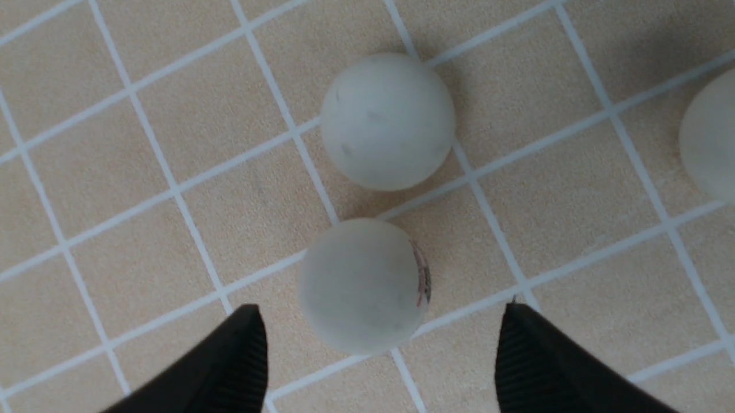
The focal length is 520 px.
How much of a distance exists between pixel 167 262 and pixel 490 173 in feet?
0.379

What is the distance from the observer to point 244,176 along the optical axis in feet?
0.593

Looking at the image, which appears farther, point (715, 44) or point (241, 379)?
point (715, 44)

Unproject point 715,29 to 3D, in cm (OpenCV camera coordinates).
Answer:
(10.7, -5.5, 16.1)

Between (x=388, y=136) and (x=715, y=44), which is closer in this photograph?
(x=388, y=136)

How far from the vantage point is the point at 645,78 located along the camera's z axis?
164mm

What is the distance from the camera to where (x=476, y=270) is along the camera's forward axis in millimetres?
170

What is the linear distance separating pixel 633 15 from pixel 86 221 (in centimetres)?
19.7

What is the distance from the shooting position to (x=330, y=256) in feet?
0.467

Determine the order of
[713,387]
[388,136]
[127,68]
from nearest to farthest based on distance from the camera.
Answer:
[388,136], [713,387], [127,68]

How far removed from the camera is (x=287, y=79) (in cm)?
17.9

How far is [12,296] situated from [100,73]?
0.288 ft

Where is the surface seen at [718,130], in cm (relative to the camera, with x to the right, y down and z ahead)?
(9.0, -2.0, 13.4)

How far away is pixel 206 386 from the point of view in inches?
3.24

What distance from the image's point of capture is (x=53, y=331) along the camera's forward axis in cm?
19.0

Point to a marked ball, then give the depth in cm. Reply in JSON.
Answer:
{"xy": [366, 286], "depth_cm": 13.7}

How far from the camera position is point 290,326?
17.8cm

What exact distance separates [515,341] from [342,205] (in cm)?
8.6
